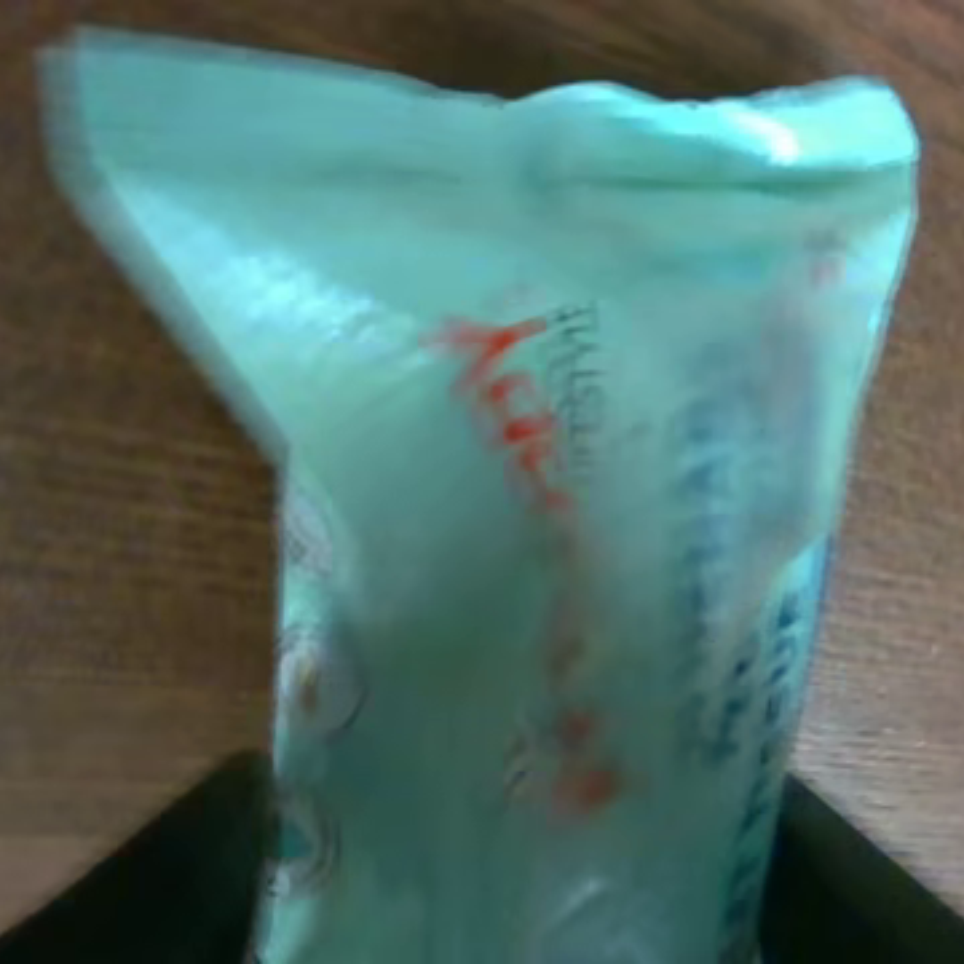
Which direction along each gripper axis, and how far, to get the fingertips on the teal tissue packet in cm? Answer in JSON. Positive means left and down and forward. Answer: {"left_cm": -0.3, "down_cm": -5.0, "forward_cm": 1.6}
